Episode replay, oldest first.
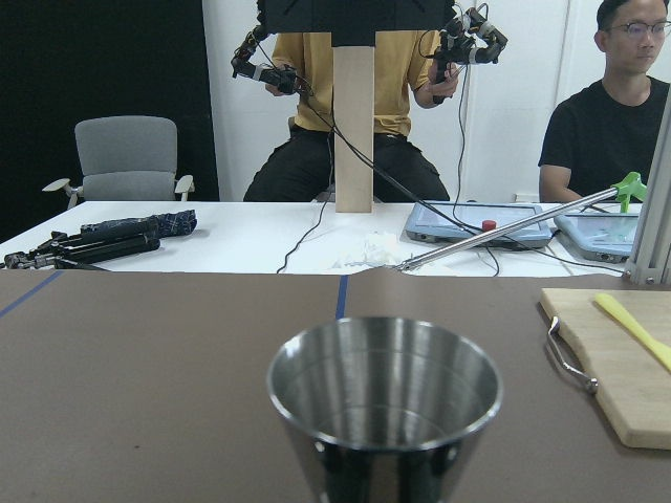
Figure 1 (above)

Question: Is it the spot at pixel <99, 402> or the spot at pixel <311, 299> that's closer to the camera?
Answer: spot at pixel <99, 402>

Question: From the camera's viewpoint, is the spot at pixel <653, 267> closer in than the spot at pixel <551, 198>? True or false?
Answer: True

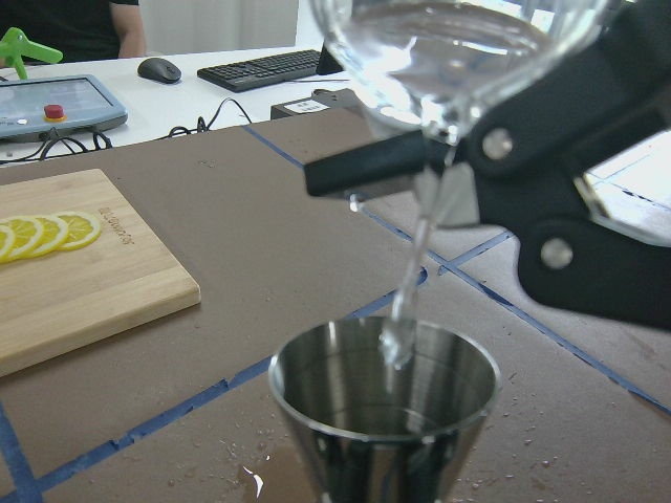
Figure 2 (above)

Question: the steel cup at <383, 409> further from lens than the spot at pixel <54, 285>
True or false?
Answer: False

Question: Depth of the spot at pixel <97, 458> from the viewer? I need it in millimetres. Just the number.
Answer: 294

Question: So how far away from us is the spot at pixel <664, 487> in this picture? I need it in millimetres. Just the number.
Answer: 329

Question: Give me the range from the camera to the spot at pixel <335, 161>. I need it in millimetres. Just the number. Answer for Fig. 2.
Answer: 115

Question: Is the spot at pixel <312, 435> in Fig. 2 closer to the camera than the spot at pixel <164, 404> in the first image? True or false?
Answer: True

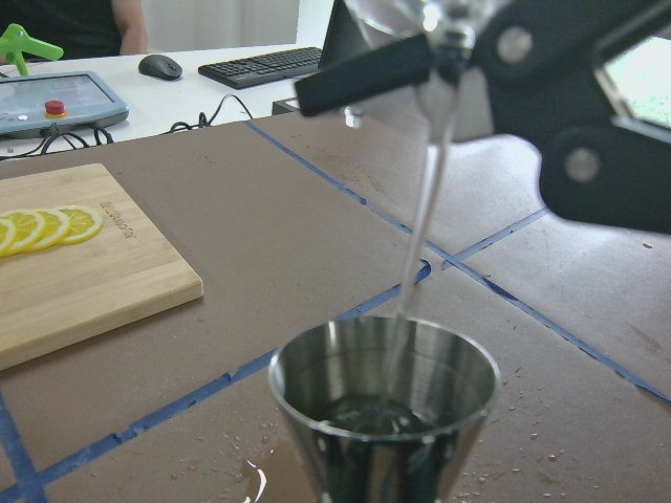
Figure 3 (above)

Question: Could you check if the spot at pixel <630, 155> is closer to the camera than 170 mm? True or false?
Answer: True

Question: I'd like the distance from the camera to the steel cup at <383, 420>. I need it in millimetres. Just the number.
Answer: 213

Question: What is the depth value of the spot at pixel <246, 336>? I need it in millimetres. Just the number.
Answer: 382

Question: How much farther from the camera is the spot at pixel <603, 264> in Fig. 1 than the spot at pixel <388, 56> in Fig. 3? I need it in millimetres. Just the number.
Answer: 817

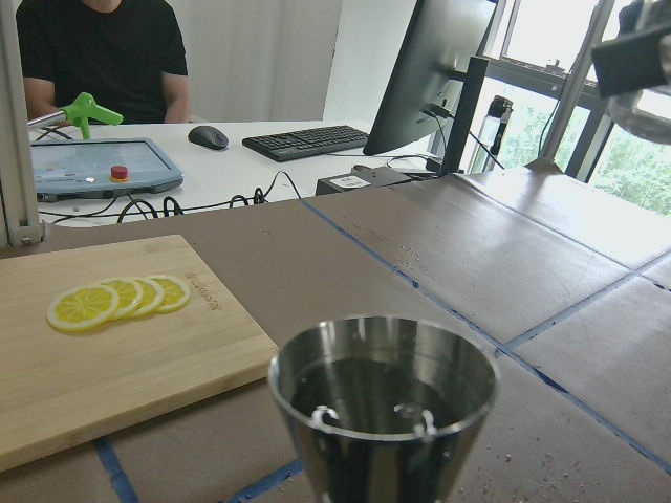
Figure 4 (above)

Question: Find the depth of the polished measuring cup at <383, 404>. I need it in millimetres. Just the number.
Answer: 169

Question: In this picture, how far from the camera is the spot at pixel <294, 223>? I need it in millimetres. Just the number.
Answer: 708

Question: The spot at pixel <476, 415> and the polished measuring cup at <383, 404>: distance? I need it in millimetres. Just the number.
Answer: 40

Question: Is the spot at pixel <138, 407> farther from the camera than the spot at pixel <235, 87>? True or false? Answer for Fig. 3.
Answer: False

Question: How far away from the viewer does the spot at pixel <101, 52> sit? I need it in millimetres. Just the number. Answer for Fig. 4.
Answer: 1429

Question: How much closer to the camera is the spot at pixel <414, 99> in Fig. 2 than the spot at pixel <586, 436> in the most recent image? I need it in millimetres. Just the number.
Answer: 340

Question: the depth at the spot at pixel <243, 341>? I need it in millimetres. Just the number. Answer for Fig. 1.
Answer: 512

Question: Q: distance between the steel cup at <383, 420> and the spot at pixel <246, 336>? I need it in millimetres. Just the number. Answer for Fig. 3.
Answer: 192

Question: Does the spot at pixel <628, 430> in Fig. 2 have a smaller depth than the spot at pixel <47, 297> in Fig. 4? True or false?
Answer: True

